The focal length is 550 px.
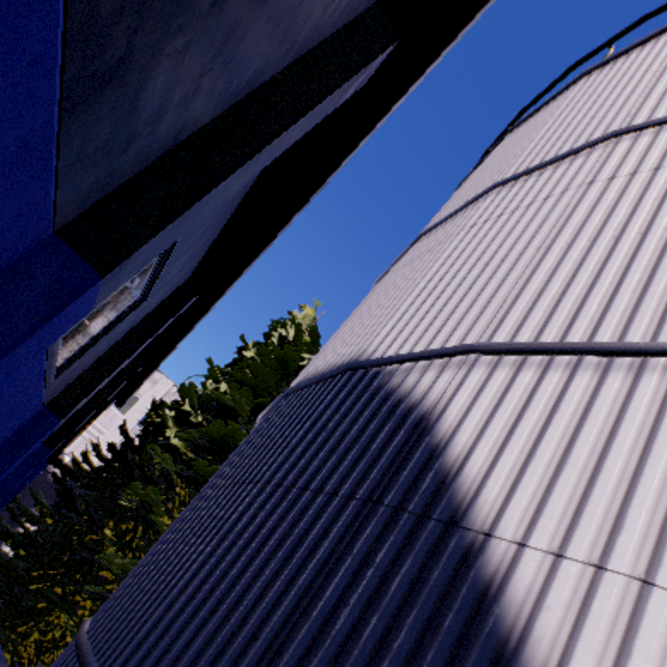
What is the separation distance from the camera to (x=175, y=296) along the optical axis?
15444 millimetres

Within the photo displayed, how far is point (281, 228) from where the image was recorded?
11.6m

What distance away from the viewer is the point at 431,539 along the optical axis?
8.96 ft

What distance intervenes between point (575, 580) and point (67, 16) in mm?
3370

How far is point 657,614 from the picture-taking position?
191cm

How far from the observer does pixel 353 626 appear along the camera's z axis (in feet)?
8.43

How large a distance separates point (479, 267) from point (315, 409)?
197 cm

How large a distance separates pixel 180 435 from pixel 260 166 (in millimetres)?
11949

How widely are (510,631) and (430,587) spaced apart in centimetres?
46

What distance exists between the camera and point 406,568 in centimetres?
267

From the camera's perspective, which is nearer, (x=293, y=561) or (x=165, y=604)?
(x=293, y=561)

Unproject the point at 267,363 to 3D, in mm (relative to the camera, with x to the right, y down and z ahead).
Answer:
(-2216, 1135, 19072)

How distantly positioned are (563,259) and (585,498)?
88.7 inches

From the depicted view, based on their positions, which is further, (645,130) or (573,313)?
(645,130)

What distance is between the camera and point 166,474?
55.6 feet

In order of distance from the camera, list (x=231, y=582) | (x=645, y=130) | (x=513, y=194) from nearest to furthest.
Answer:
(x=231, y=582) < (x=645, y=130) < (x=513, y=194)

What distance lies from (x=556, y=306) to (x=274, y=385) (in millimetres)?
15566

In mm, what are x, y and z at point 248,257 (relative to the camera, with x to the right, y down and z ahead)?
(-1926, -1693, 13149)

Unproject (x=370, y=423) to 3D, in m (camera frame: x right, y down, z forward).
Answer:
(0.28, 0.68, 3.98)

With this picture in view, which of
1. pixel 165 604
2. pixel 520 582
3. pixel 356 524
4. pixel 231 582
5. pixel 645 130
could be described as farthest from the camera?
pixel 645 130

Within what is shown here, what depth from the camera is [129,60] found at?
349cm

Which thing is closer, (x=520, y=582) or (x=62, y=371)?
(x=520, y=582)

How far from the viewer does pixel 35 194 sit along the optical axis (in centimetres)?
391
